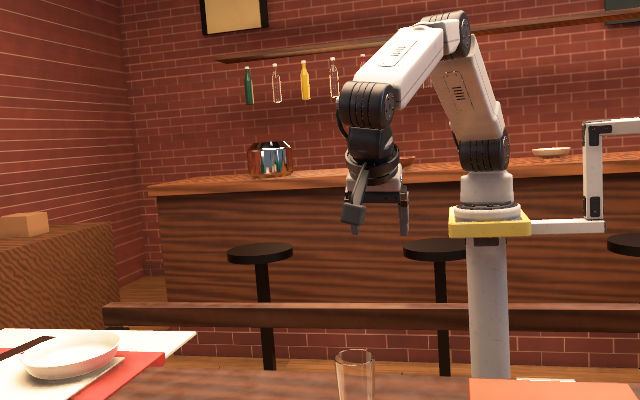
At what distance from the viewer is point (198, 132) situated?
16.716ft

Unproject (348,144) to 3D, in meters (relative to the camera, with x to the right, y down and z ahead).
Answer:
(0.035, -0.069, 0.680)

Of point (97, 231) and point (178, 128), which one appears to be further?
point (178, 128)

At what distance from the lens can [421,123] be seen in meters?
4.609

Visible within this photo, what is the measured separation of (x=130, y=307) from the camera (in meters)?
1.682

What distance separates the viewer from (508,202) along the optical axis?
44.50 inches

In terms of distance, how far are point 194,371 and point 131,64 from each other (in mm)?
4685

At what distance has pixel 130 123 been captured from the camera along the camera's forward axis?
17.192ft

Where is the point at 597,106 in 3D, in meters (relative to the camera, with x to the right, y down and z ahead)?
(2.158, -0.727, 4.278)

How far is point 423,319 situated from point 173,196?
205.3cm

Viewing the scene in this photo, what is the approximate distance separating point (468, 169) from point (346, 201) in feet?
1.641

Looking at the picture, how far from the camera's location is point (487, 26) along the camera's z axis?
144.75 inches

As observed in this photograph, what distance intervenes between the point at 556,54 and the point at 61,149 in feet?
12.937

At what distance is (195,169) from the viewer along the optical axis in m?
5.149

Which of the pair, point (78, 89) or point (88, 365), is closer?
point (88, 365)

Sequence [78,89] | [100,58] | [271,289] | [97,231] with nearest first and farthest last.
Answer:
[271,289] < [97,231] < [78,89] < [100,58]

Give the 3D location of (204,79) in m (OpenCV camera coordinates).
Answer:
(-1.053, -1.099, 5.016)

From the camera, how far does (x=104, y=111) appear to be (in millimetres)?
4858

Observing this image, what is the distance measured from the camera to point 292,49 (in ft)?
13.150

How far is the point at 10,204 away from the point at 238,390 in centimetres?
348.8

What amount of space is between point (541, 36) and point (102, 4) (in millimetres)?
3746

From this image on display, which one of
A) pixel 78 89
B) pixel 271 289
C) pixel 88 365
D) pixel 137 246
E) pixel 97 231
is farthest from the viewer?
pixel 137 246

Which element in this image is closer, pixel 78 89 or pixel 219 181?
pixel 219 181
